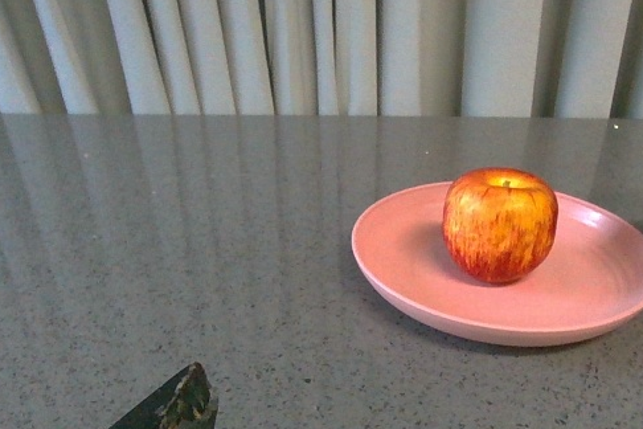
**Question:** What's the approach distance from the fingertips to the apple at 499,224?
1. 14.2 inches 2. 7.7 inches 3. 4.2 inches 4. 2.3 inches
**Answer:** 2.

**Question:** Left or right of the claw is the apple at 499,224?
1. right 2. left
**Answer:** 1.

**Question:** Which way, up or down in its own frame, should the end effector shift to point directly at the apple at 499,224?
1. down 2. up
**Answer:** 1.

